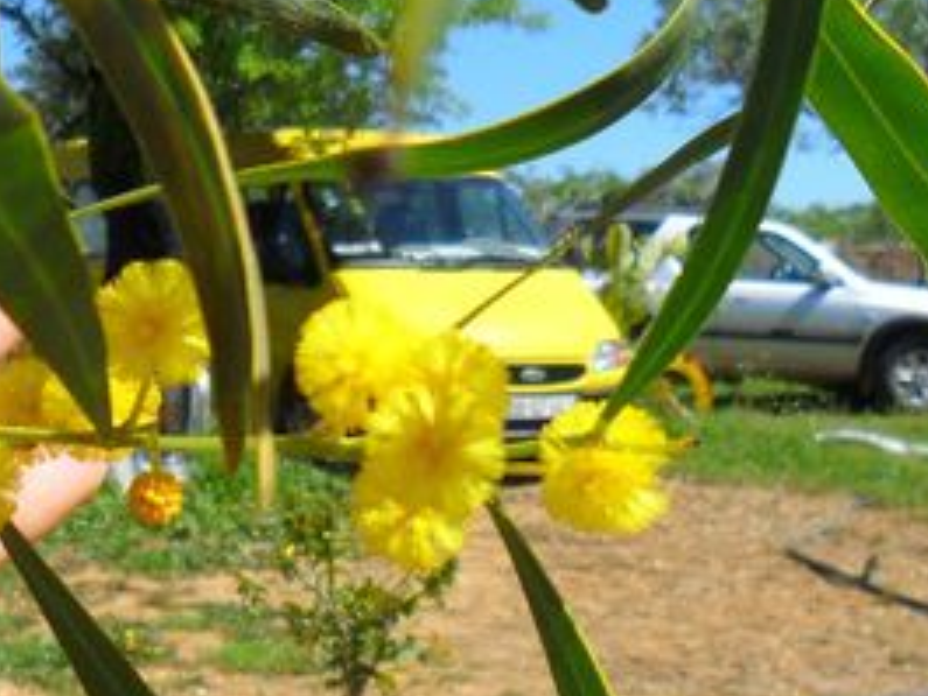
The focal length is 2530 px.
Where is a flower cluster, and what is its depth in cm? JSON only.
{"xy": [460, 438], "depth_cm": 25.2}
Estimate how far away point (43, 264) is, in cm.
21.9
